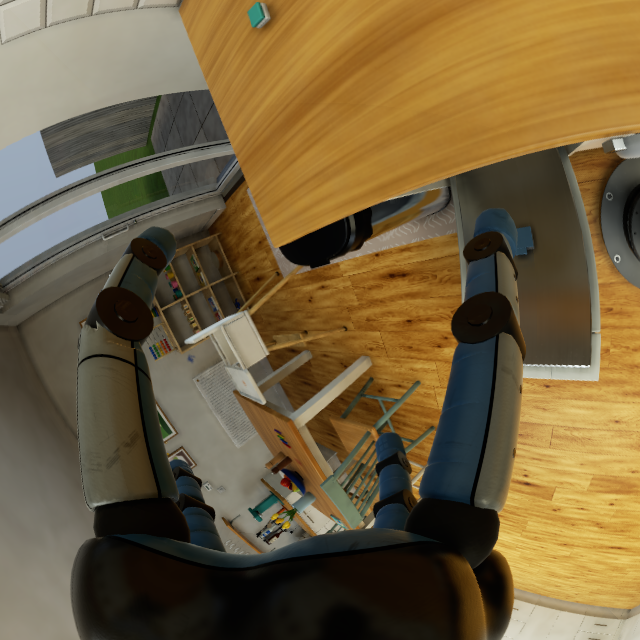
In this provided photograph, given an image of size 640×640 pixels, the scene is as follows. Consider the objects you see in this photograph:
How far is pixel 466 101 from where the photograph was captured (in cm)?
14.8

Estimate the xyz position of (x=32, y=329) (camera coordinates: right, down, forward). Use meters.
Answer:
(-2.796, 0.092, 1.643)

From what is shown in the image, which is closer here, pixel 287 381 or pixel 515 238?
pixel 515 238

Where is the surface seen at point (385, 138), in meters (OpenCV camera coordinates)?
(0.062, -0.171, 0.216)

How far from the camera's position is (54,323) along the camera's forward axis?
1.809 m

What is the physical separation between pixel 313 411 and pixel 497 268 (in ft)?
5.215

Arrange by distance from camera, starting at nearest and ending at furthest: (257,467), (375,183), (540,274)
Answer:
(375,183), (540,274), (257,467)

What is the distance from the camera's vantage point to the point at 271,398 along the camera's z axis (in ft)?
10.822

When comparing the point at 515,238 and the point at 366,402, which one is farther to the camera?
the point at 366,402

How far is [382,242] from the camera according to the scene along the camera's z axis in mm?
1350

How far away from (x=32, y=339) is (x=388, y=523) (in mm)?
3223

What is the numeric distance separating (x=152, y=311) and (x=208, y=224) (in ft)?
3.494

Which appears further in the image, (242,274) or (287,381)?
(287,381)

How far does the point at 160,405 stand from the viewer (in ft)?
8.126

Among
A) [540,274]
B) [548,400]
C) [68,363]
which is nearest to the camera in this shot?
[540,274]

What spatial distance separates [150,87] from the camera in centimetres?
49.8

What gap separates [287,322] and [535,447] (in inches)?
84.67

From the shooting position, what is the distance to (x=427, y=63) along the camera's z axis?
14.7 cm

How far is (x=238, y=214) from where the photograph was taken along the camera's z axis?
2224mm

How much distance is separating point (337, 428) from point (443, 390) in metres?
0.709

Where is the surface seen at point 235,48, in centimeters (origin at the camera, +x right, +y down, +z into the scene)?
(-12.8, -41.0, 25.9)

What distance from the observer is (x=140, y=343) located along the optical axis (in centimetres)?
5.8

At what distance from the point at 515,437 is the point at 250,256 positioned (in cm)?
252.6
